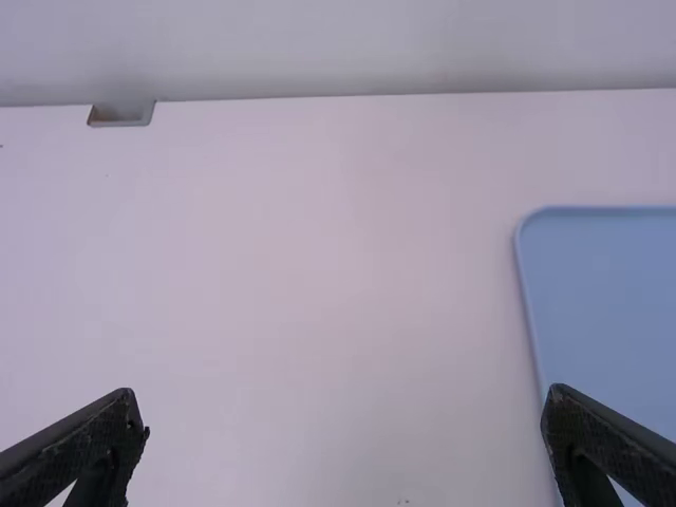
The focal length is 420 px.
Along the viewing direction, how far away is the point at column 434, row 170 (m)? That's 0.362 metres.
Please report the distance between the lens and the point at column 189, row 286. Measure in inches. It's 12.7 inches away.
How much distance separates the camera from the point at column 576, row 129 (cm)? 37.6 centimetres.
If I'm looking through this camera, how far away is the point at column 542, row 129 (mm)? 378 millimetres or so.
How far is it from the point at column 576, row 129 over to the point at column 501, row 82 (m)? Just about 0.089 metres.
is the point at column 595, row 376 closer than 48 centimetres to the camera Yes
